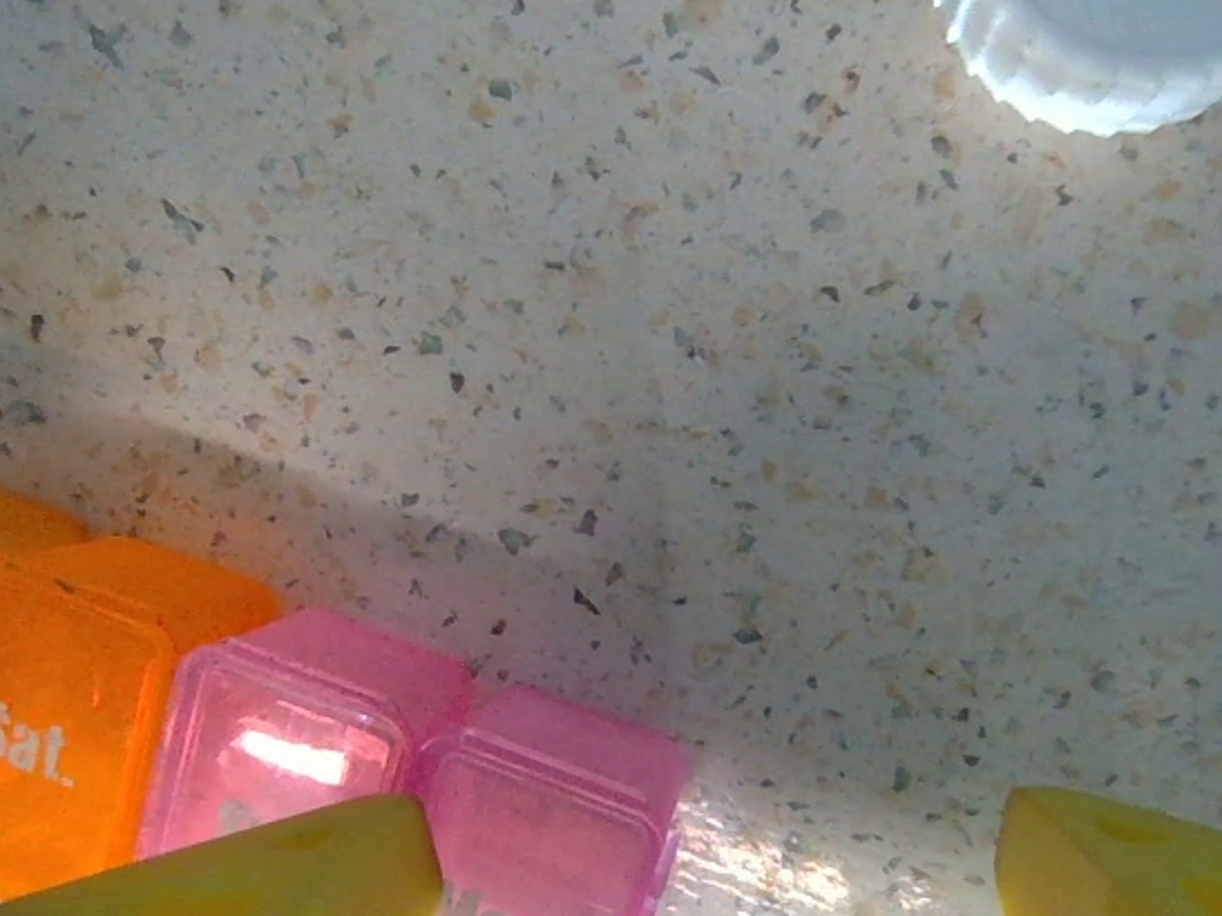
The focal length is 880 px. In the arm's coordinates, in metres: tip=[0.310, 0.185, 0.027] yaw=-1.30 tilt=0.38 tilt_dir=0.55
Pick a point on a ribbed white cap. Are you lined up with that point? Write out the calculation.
Ribbed white cap: pixel (1151, 32)
Where the gripper would land: (724, 767)
Gap right in the image ≈ 0.043 m
Gap up in the image ≈ 0.079 m
Image right, in the arm's axes = (cos(yaw), sin(yaw)) = (cos(-1.30), sin(-1.30)) = (0.267, -0.964)
Image up, in the arm's axes = (-sin(yaw), cos(yaw)) = (0.964, 0.267)
Move = gap right × image right + gap up × image up = 0.043 × (0.267, -0.964) + 0.079 × (0.964, 0.267) = (0.088, -0.020) m
New position = tip + move = (0.310, 0.185) + (0.088, -0.020) = (0.398, 0.165) m
Length of the move = √(0.088² + (-0.020)²) = 0.090 m
Lined up (within 0.02 m)? 0.090 ≥ 0.02, so no
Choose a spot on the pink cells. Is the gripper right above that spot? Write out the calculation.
Pink cells: pixel (313, 749)
Where the gripper would land: (724, 767)
Gap right in the image ≈ -0.043 m
Gap up in the image ≈ 0.009 m
Image right, in the arm's axes = (cos(yaw), sin(yaw)) = (cos(-1.30), sin(-1.30)) = (0.267, -0.964)
Image up, in the arm's axes = (-sin(yaw), cos(yaw)) = (0.964, 0.267)
Move = gap right × image right + gap up × image up = -0.043 × (0.267, -0.964) + 0.009 × (0.964, 0.267) = (-0.003, 0.044) m
New position = tip + move = (0.310, 0.185) + (-0.003, 0.044) = (0.307, 0.229) m
Length of the move = √((-0.003)² + 0.044²) = 0.044 m
Lined up (within 0.02 m)? 0.044 ≥ 0.02, so no
